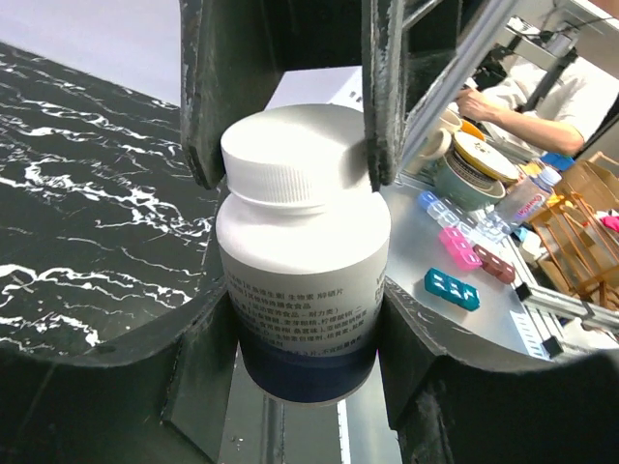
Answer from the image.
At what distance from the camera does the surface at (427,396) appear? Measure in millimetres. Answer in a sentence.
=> Relative to the camera, the surface at (427,396) sits at a depth of 80 mm.
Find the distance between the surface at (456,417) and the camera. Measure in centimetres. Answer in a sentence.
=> The depth of the surface at (456,417) is 6.5 cm.
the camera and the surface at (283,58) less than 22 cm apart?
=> Yes.
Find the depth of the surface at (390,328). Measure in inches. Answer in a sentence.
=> In camera coordinates, the surface at (390,328) has a depth of 4.6 in.
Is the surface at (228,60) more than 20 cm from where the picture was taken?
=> No.
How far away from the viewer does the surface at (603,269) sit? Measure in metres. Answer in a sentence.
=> The surface at (603,269) lies at roughly 2.147 m from the camera.
